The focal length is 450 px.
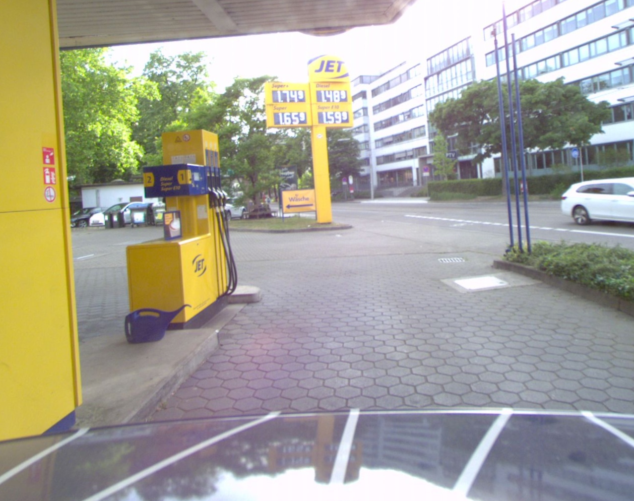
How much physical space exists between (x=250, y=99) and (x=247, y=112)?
1.86 metres

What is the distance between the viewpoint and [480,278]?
816 cm

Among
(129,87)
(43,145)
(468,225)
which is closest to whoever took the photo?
(43,145)

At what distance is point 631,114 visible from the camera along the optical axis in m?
38.3

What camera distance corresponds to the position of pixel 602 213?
44.0 feet

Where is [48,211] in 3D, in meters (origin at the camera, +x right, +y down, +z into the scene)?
(-1.58, -0.25, 2.84)

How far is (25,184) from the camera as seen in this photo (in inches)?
104

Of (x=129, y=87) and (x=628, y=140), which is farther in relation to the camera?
(x=129, y=87)

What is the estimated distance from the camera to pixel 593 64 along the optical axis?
36.4 metres

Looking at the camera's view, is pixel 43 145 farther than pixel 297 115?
No

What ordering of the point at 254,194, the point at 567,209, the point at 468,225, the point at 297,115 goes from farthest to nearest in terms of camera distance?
the point at 254,194
the point at 297,115
the point at 468,225
the point at 567,209

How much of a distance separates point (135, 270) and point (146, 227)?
81.2ft

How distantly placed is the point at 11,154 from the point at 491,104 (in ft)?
107

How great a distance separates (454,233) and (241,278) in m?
9.52

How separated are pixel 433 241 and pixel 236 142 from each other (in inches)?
645

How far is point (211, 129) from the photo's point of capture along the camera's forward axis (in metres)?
25.8

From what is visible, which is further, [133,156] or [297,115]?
[133,156]

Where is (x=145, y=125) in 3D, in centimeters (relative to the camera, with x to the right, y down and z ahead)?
(-2396, -1789, 6431)

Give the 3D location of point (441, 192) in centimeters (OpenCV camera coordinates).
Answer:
(1403, -651, 4880)

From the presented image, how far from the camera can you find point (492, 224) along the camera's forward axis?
1806cm

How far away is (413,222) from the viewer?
71.4 feet

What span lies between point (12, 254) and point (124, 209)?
99.0ft

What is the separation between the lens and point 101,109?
37.7 metres
